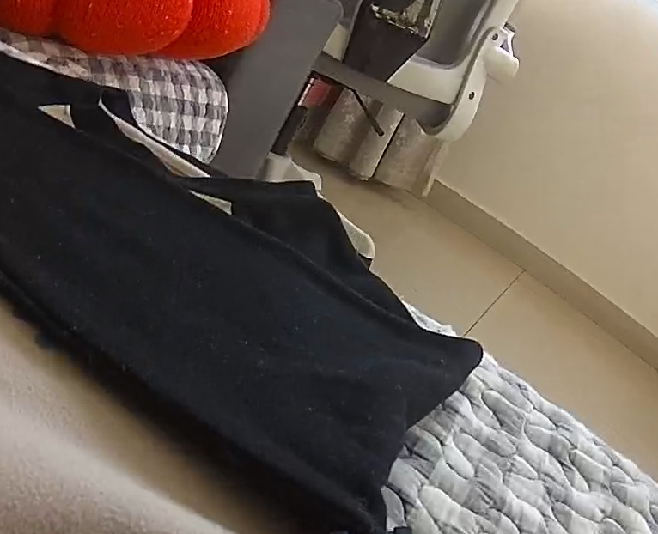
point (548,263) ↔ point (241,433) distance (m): 2.09
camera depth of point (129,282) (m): 0.21
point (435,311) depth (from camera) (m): 1.48
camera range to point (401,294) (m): 1.46
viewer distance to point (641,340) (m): 1.98
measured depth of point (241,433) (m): 0.16
